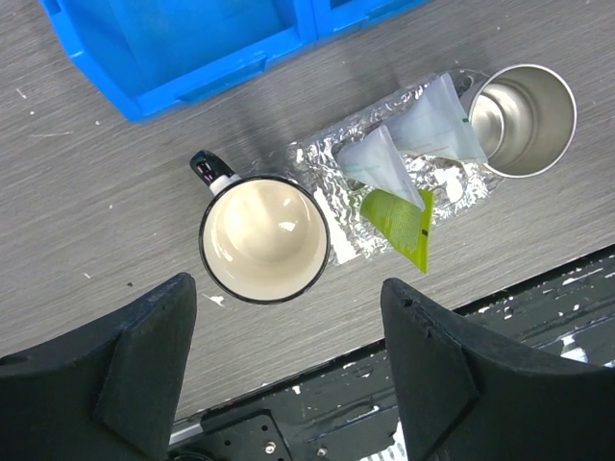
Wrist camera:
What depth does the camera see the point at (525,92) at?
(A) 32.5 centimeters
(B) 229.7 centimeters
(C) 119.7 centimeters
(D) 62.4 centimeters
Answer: A
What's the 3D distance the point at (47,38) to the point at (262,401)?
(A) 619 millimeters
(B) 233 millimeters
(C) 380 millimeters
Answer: C
